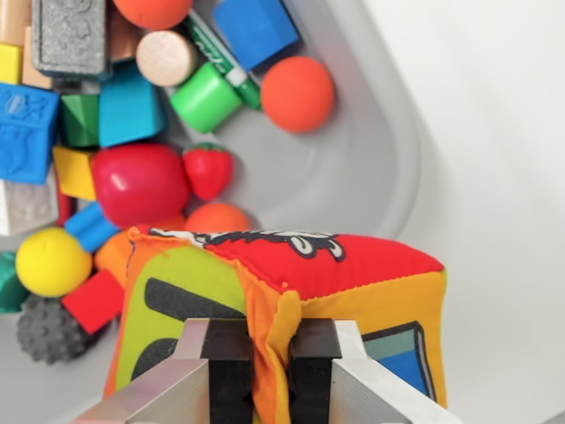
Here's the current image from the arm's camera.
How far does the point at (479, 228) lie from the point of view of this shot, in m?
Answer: The point at (479, 228) sits about 0.462m away.
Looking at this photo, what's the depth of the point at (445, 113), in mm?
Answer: The point at (445, 113) sits about 427mm away.
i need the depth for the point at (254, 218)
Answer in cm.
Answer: It's 45.0cm away.
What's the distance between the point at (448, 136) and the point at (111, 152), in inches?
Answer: I'd say 11.8in.
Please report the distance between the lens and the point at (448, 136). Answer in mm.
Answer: About 434mm from the camera.
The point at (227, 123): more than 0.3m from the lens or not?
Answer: Yes.
